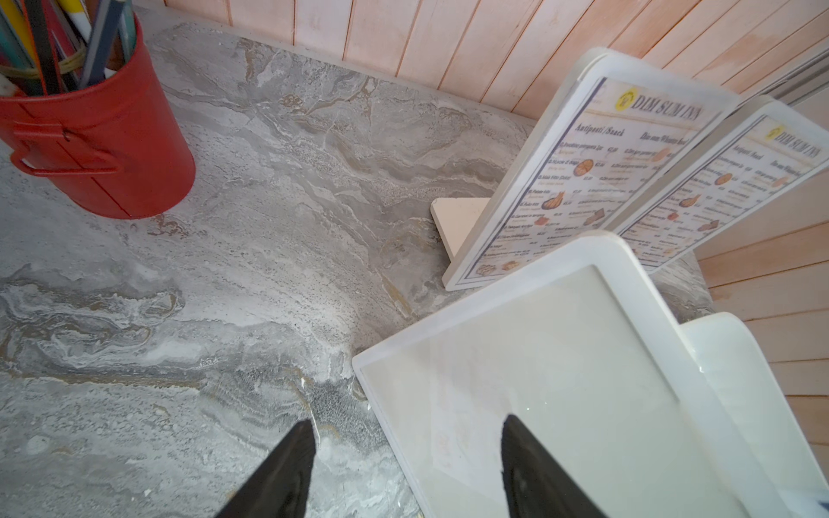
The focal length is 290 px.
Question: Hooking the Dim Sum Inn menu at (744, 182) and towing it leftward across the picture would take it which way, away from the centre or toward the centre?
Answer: Toward the centre.

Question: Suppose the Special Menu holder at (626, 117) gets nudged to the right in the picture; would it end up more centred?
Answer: No.

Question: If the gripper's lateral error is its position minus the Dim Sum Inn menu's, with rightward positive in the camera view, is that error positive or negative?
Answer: Negative.

